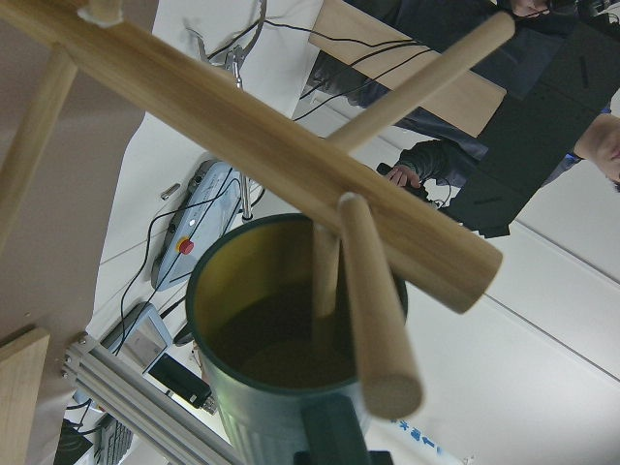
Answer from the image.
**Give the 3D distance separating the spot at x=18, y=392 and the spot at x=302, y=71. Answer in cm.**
81.2cm

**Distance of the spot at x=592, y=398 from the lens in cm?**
242.2cm

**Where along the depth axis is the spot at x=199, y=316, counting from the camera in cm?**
16.9cm

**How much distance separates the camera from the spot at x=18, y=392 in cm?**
48.7cm

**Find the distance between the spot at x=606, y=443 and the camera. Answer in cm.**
248.1cm

